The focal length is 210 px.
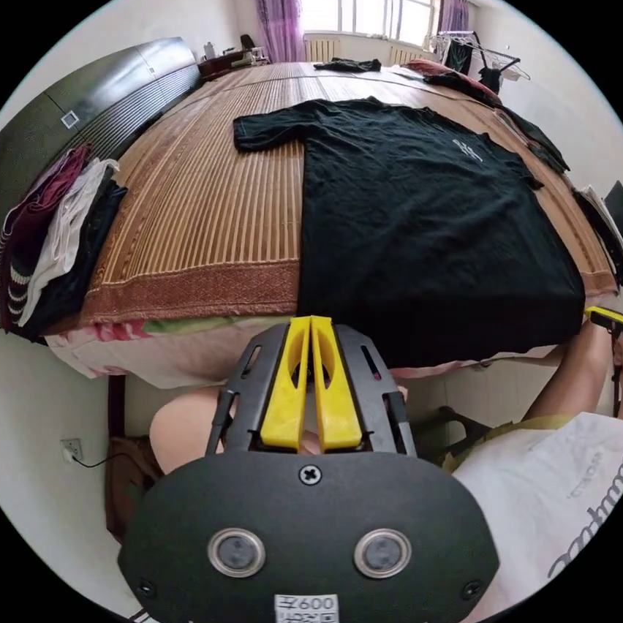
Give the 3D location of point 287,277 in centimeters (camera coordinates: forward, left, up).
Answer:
(26.1, 3.1, 4.4)

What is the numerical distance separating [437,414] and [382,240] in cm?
95.0

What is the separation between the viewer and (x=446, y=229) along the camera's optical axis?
27.1 centimetres

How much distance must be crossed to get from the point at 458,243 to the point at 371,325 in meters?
0.196

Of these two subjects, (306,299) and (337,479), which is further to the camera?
(306,299)

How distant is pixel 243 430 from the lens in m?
0.060

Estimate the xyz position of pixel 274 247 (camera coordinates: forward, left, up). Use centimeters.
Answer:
(27.5, 5.1, 8.8)

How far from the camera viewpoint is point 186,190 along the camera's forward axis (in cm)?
33.3

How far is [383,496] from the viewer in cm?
3.8

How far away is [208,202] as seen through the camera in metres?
0.312

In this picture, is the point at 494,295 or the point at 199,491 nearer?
the point at 199,491

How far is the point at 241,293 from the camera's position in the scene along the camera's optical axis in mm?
256

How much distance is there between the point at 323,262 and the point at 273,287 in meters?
0.072

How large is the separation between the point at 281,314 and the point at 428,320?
0.633 ft

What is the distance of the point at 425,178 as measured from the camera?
0.312m

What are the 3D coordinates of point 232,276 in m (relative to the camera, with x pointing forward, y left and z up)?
(0.262, 0.106, 0.048)

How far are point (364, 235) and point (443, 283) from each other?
0.128 m

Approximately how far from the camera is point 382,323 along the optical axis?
0.824 ft

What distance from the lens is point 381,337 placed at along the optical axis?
0.850 feet

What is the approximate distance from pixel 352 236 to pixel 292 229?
3.31 inches

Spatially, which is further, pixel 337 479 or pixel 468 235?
pixel 468 235
